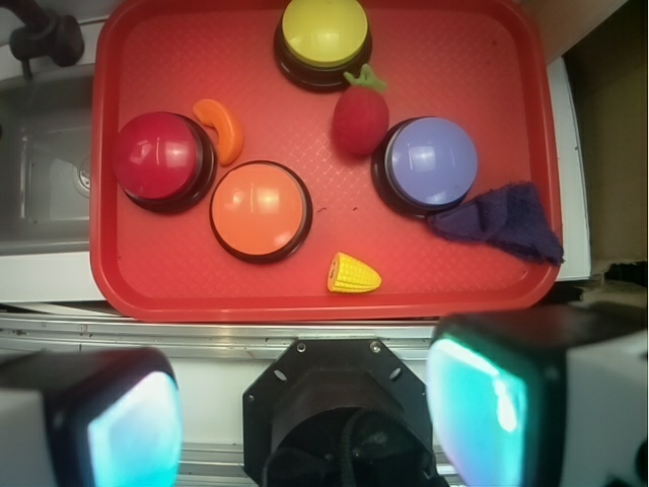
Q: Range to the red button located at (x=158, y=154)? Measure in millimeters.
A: It's 259 millimeters away.
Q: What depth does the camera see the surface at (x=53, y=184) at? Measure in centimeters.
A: Somewhere near 30 centimeters.
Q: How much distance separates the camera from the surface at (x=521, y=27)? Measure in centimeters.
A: I'd estimate 29 centimeters.
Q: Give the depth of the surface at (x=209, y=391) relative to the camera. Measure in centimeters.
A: Around 29 centimeters.
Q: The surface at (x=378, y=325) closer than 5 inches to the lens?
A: no
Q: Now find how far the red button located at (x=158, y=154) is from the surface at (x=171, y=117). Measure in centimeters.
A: Straight line: 3 centimeters.
